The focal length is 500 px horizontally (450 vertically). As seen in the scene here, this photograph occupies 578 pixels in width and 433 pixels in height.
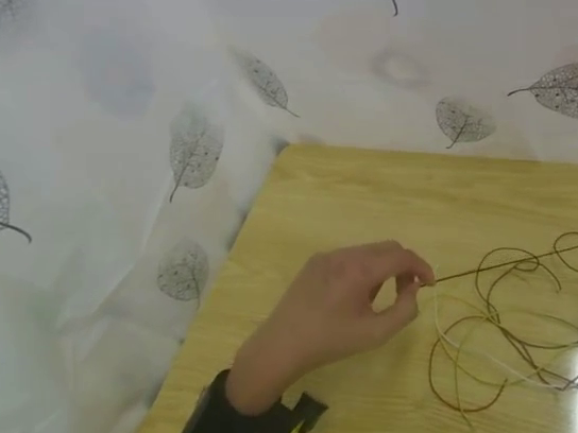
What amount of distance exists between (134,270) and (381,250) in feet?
0.91

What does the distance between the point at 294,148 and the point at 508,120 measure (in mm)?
337

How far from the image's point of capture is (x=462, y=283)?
56.8cm

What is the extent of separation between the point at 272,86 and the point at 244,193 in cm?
18.3

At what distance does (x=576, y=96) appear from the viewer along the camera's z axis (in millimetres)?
486

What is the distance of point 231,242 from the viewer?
0.73 m

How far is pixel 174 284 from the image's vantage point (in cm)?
62.5

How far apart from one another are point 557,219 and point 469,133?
0.16 meters

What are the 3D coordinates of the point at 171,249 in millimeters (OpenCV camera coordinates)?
(-122, 37, 611)

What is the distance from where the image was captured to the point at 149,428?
0.64m

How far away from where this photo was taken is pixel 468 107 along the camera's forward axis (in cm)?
56.4

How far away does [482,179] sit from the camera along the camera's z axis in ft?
2.08

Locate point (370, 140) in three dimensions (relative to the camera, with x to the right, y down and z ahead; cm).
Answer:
(11.3, -11.9, 70.9)

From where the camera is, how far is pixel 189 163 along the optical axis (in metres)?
0.64

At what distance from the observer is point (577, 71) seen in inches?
17.81

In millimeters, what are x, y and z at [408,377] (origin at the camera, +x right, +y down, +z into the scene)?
(127, 190, 546)
